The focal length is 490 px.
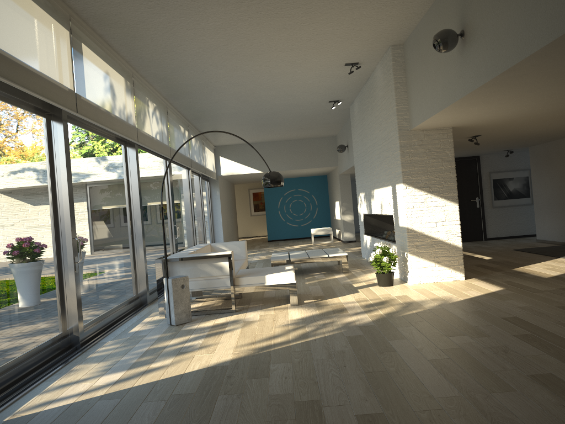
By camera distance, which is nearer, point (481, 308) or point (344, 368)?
point (344, 368)

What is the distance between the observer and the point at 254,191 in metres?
21.2

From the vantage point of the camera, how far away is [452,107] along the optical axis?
4.87m

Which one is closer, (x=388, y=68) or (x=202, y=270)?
(x=202, y=270)

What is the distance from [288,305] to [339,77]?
3797mm

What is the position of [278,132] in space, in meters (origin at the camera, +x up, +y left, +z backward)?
(1.86, 0.09, -12.46)

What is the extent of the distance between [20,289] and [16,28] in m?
1.90

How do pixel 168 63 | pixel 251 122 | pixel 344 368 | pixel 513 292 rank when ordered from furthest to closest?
1. pixel 251 122
2. pixel 168 63
3. pixel 513 292
4. pixel 344 368

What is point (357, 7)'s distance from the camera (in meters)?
4.94

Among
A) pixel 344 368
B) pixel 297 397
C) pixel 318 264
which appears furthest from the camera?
pixel 318 264

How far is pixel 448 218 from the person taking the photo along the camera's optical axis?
621cm

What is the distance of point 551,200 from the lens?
939 centimetres

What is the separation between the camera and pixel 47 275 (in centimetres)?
413

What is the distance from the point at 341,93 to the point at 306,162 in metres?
5.36

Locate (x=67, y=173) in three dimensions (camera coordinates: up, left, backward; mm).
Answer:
(293, 1929, -4391)

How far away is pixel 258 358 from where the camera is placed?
11.8ft

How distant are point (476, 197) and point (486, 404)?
373 inches

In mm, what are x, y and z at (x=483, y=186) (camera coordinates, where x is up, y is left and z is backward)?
(444, -4615, -11228)

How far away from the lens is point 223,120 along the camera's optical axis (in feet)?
33.5

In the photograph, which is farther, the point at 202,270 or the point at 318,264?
the point at 318,264

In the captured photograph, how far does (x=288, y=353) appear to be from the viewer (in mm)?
3653

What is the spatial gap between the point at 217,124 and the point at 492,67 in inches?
297

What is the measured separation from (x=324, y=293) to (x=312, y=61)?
10.2 ft
